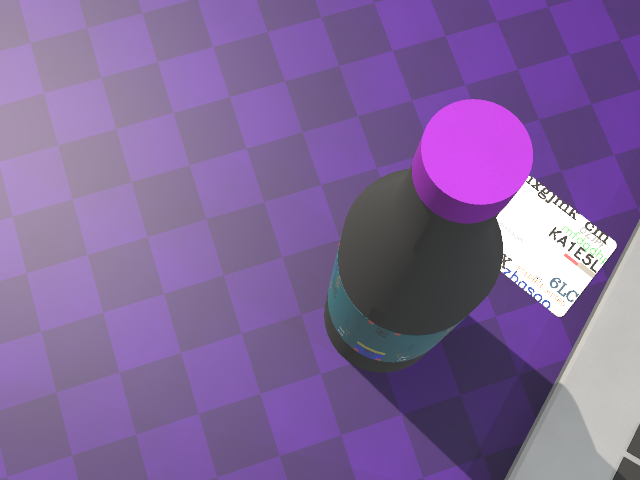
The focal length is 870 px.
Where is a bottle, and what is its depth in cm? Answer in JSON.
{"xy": [426, 238], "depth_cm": 26.3}
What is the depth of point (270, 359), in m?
0.443
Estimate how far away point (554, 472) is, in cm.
42.2
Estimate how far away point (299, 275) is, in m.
0.456
